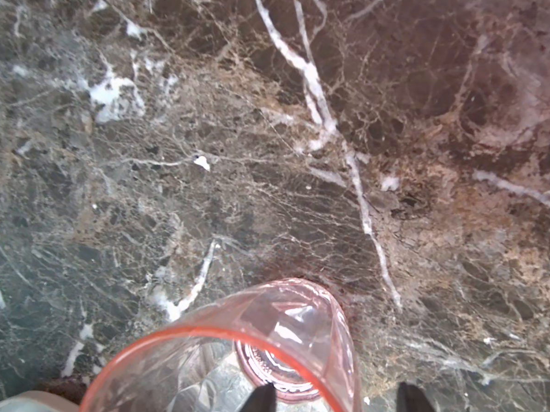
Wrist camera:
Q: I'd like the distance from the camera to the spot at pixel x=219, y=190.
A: It's 17.9 cm away.
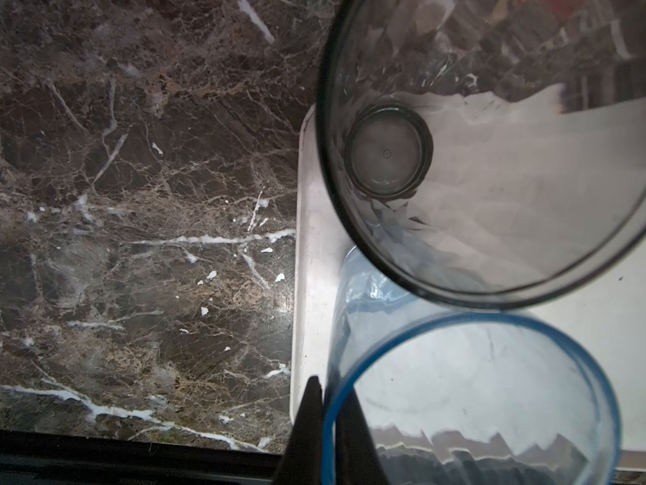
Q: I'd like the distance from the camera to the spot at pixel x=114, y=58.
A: It's 18.6 cm away.
